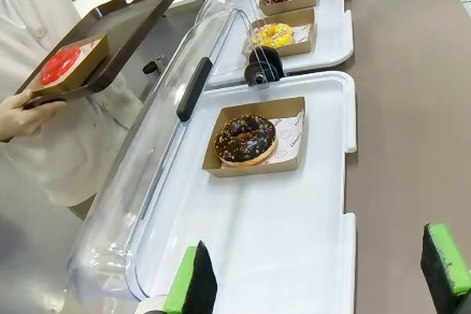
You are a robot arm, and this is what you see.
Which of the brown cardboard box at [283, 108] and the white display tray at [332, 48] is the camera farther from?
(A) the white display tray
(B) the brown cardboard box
A

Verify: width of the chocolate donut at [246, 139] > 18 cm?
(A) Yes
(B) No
B

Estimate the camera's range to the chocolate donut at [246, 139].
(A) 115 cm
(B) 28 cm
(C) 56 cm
C

